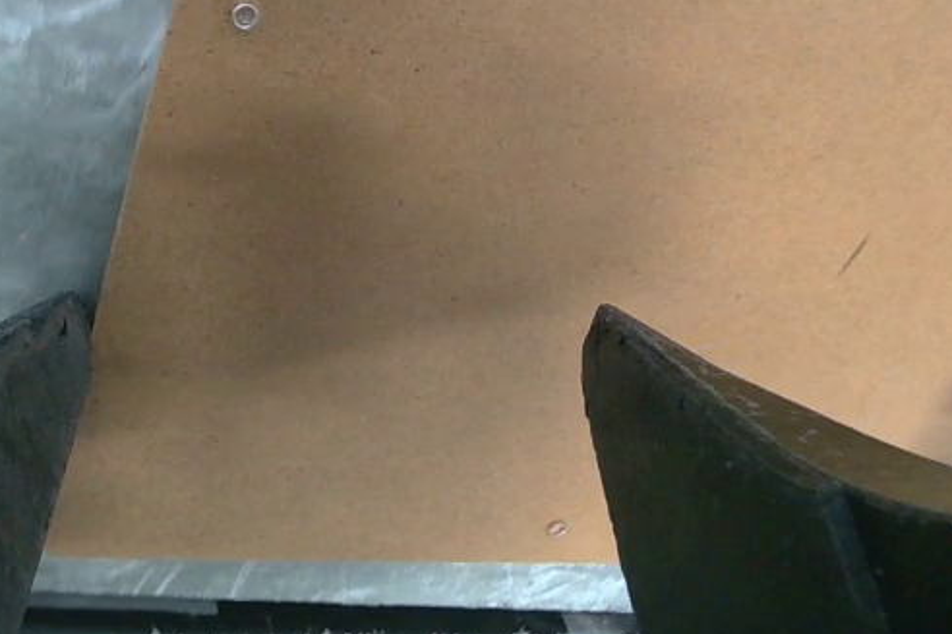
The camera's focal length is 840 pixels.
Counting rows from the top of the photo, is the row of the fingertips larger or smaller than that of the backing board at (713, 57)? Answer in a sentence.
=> The row number is larger for the fingertips.
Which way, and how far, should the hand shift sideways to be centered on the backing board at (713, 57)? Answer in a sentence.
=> Measured left/right from the fingertips, the backing board at (713, 57) sits 7.4 cm to the right.
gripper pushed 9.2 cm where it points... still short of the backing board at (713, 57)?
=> no
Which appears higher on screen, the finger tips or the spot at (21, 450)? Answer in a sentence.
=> The finger tips are higher in the image.
